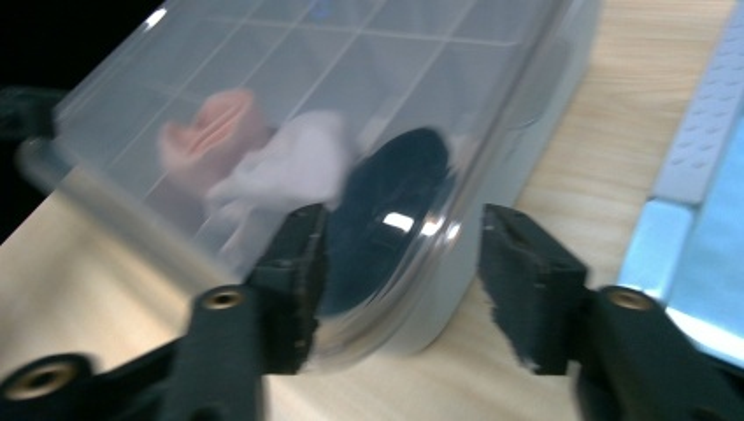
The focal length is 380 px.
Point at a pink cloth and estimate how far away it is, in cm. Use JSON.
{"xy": [206, 146], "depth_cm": 19.0}
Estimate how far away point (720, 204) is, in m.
0.163
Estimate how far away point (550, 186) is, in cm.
19.8
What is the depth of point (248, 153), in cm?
18.7
